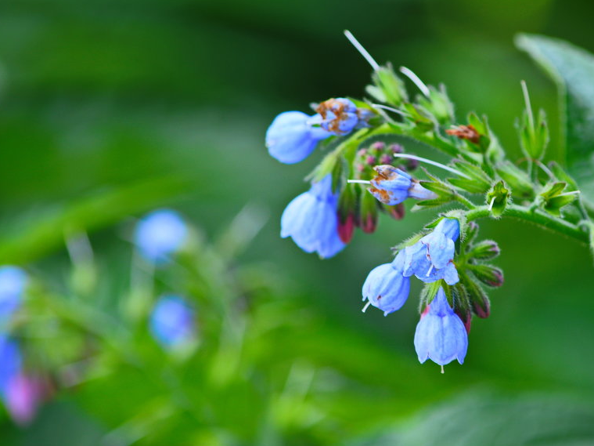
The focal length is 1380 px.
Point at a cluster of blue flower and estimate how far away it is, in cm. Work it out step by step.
Pixel: (388, 194)
Opposite edges: (290, 111), (466, 347)
Size in the image = sqrt((466 - 290)**2 + (347 - 111)**2) = 294 px
Physical size ~ 5.2 cm
Distance from the camera = focal length * physical size / size in the image = 1380 * 5.2 / 294 = 24.4 cm
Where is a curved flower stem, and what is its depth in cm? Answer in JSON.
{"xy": [568, 231], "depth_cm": 23.8}
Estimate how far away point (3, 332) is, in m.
0.338
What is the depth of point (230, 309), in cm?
34.1
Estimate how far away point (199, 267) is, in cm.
34.2
